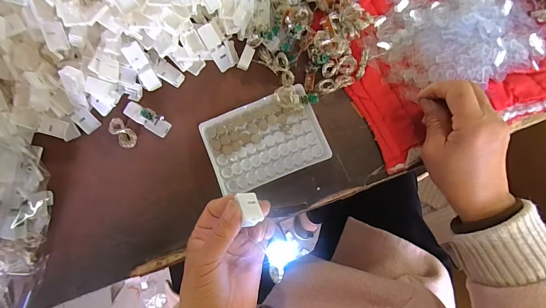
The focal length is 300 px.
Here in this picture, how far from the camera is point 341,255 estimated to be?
437mm

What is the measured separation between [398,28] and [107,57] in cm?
33.0

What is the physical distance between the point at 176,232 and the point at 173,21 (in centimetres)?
22.8

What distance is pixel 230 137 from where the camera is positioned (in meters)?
0.345

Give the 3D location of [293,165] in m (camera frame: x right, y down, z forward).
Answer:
(0.024, 0.013, 0.340)

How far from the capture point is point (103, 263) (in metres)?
0.338

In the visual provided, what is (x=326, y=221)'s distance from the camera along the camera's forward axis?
0.509 meters

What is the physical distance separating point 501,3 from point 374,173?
23.9cm

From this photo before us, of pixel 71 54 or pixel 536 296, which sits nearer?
pixel 536 296

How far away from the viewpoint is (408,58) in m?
0.343

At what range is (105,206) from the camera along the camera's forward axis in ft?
1.140

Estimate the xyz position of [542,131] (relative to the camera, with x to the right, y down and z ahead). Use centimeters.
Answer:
(65.9, -5.6, 73.0)

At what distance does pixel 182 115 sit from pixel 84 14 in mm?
137

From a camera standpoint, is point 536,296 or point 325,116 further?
point 325,116

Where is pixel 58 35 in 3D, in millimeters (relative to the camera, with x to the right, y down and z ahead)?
(-224, -124, 312)

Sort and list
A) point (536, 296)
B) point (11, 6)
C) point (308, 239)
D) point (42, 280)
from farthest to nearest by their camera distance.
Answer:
point (308, 239), point (42, 280), point (11, 6), point (536, 296)

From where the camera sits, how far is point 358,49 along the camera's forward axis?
0.340 m

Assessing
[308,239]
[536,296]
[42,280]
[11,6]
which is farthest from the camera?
[308,239]

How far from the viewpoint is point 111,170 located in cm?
35.4

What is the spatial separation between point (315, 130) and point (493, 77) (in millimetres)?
205

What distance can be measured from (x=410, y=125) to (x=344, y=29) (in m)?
0.130

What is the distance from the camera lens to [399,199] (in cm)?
45.6

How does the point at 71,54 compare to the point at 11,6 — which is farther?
the point at 71,54
